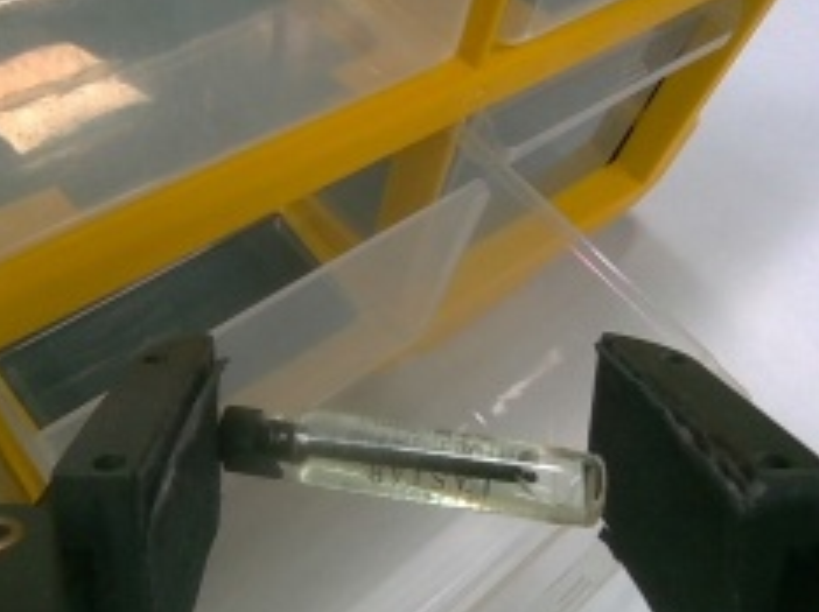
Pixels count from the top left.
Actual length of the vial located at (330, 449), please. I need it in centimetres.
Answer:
about 4.4 centimetres
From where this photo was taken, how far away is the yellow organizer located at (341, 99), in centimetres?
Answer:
about 15.3 centimetres
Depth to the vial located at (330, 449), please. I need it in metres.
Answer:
about 0.090 metres
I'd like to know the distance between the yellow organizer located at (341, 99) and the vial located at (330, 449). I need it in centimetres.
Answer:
about 8.8 centimetres
